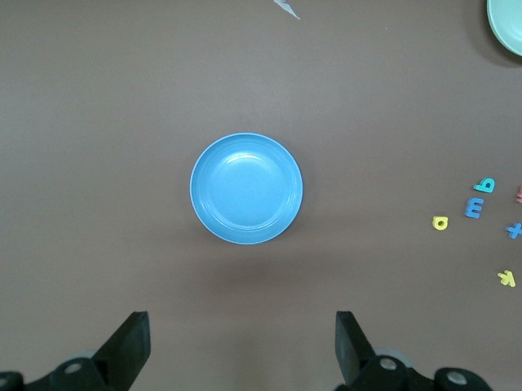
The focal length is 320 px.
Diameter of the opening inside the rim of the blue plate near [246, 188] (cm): 18.4 cm
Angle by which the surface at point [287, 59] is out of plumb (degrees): 90°
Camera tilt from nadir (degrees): 8°
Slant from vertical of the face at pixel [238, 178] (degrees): 89°
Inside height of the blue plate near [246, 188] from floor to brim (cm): 1.9 cm
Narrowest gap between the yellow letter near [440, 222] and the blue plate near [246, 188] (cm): 25.0 cm
